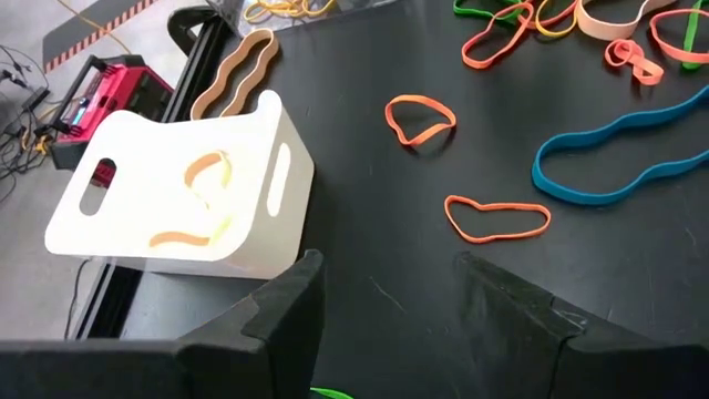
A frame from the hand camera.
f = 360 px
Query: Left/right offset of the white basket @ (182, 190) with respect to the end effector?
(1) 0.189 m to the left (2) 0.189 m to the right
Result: 1
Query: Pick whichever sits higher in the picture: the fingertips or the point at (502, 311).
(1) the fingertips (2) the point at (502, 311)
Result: 1
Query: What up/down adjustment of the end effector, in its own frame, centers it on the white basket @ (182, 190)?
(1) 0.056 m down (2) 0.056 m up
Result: 1
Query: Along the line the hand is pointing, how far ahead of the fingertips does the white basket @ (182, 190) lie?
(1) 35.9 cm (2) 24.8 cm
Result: 2
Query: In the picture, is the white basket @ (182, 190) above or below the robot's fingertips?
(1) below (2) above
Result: 2
